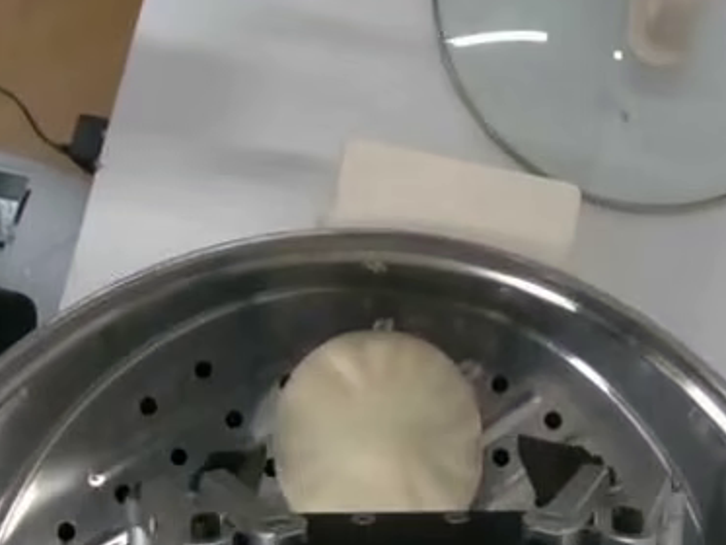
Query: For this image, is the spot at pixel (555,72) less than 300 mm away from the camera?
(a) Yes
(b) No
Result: b
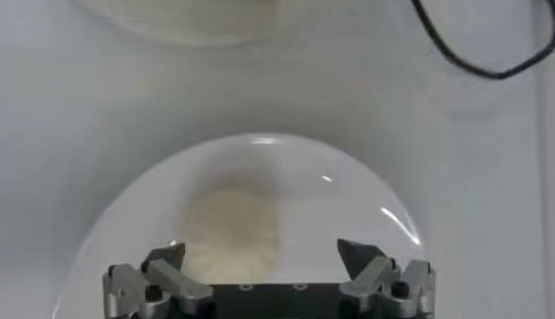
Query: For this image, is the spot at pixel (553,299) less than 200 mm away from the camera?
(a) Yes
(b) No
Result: b
